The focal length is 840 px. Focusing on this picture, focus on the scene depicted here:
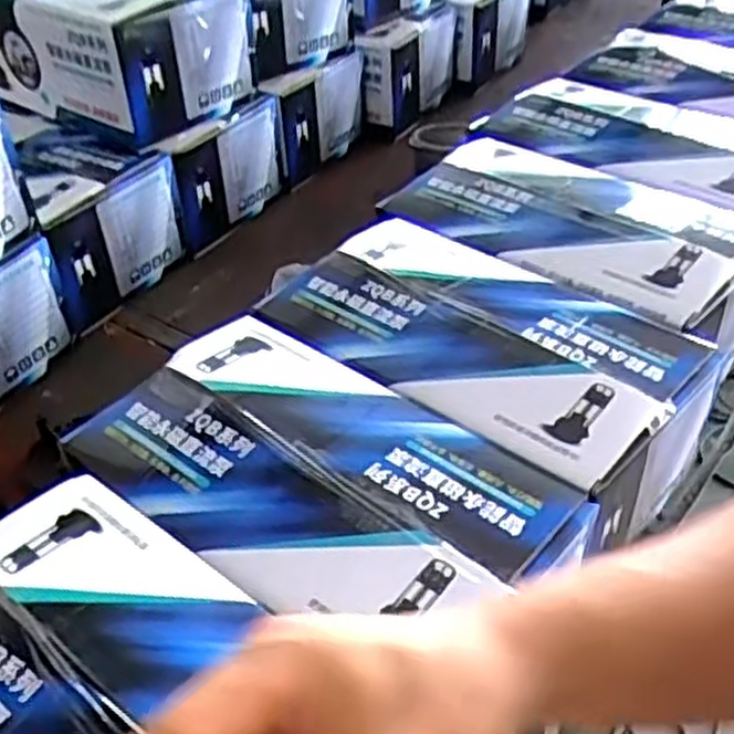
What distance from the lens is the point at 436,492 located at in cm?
66.1

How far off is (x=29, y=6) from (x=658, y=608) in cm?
110.0

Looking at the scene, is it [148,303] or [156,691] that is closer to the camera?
[156,691]

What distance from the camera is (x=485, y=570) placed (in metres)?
0.60

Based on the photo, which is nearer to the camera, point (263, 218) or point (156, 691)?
point (156, 691)

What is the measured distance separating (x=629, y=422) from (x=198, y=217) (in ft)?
2.42

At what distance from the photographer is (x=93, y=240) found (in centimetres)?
106.1

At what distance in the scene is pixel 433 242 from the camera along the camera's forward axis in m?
0.93

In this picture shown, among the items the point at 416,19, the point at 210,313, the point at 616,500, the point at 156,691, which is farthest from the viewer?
the point at 416,19

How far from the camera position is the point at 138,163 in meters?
1.13

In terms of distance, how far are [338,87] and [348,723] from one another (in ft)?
4.04

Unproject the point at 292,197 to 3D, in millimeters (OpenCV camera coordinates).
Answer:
(-121, -274, 1376)

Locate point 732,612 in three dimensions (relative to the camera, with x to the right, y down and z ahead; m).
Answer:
(0.145, 0.098, 0.334)

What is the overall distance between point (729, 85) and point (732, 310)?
53.4 cm

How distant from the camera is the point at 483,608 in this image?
308 mm

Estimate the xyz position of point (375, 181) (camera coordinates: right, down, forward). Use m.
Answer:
(0.013, -0.288, 1.328)

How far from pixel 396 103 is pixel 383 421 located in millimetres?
891

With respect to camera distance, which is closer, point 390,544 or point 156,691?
point 156,691

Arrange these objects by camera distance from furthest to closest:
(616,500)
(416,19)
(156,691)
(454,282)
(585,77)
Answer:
(416,19)
(585,77)
(454,282)
(616,500)
(156,691)

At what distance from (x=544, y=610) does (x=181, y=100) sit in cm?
97.9

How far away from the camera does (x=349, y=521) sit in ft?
2.10

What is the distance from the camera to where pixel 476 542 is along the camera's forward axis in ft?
2.05

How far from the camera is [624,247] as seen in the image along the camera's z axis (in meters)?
0.91
